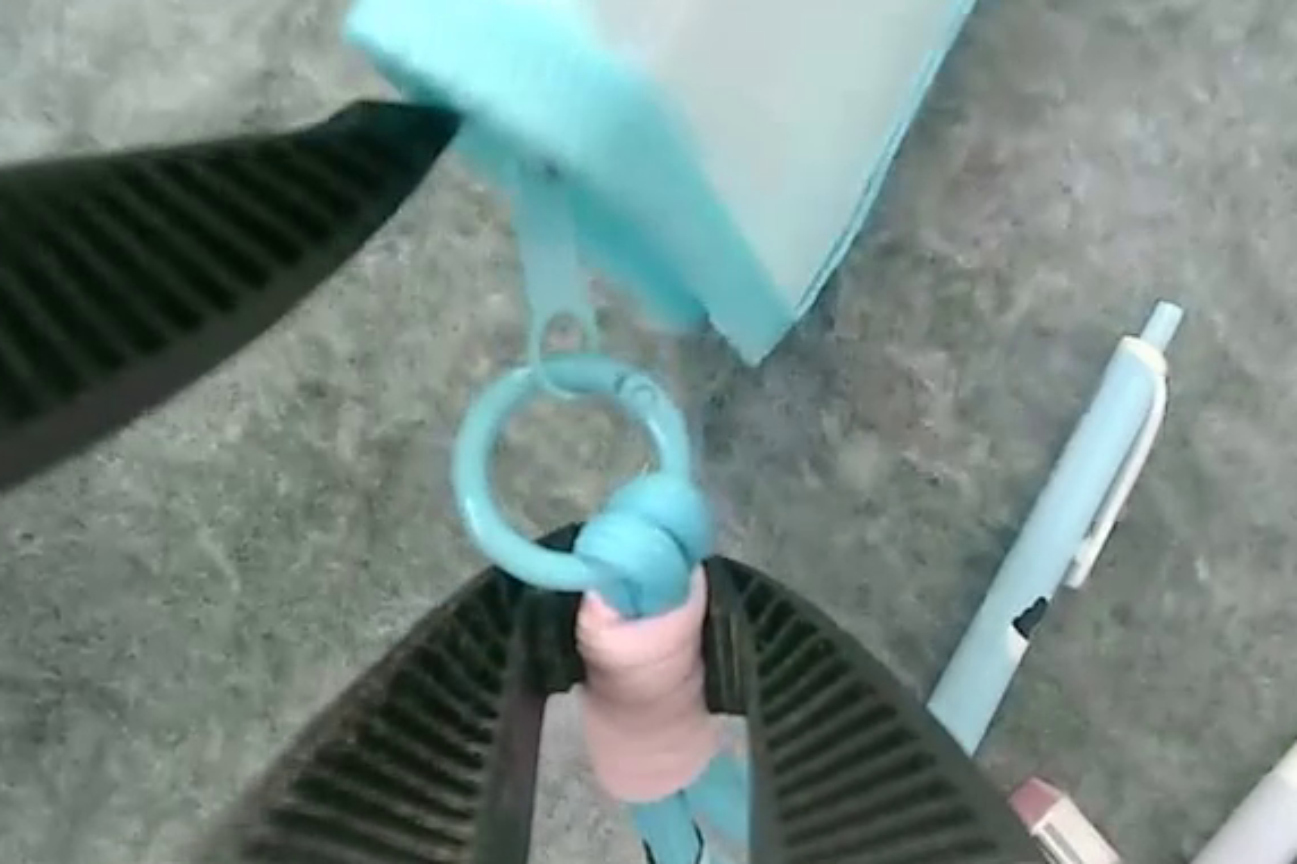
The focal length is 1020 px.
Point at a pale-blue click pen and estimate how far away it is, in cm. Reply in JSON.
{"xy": [1055, 549], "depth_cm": 19.8}
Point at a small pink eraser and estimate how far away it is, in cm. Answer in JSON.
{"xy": [1064, 831], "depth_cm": 18.5}
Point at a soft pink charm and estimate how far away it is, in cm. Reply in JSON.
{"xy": [640, 697], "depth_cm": 12.3}
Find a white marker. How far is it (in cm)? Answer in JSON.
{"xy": [1250, 849], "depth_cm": 19.8}
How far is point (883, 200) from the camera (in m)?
0.201
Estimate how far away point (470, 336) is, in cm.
19.2
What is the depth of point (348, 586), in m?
0.188
